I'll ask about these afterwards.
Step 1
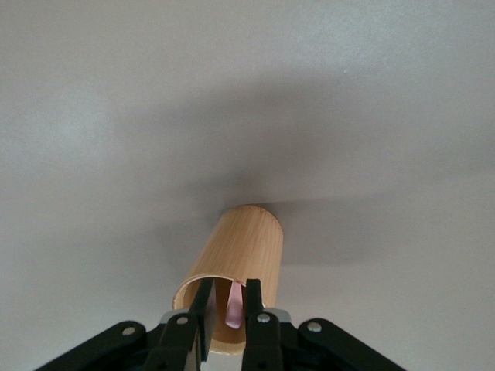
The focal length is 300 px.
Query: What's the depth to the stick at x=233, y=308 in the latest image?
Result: Roughly 10.0 inches.
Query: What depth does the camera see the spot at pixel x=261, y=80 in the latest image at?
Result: Roughly 11.3 inches.
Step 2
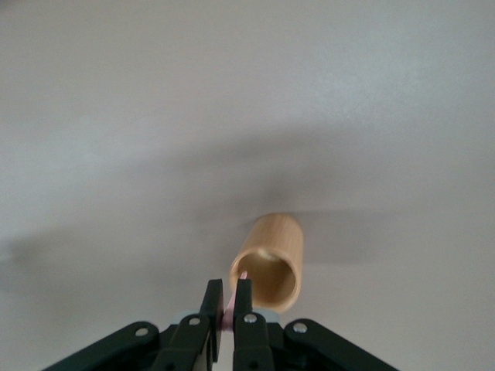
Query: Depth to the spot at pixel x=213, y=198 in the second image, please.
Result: Roughly 18.4 inches.
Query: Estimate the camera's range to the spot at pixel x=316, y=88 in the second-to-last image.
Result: Roughly 11.1 inches.
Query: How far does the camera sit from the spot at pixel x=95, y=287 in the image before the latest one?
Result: Roughly 16.8 inches.
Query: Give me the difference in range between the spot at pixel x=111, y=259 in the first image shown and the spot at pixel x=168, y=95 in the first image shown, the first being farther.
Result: Roughly 3.8 inches.
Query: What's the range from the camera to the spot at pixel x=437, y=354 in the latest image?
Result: Roughly 18.0 inches.
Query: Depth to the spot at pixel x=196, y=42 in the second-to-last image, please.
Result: Roughly 11.2 inches.
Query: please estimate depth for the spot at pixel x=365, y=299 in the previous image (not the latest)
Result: Roughly 14.2 inches.
